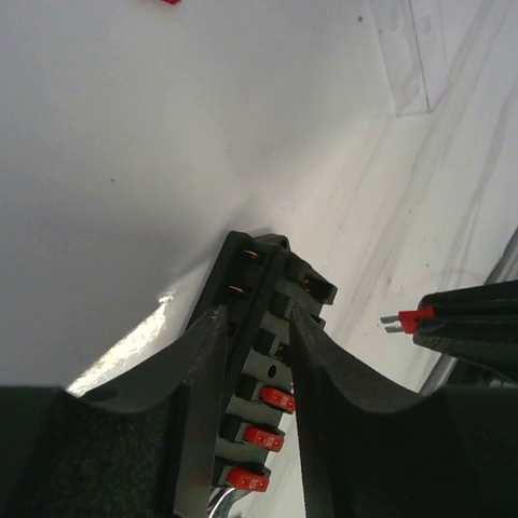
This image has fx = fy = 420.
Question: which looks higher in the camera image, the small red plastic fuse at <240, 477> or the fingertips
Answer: The fingertips

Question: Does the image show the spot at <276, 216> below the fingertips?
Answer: No

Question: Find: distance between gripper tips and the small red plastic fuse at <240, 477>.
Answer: About 0.060 metres

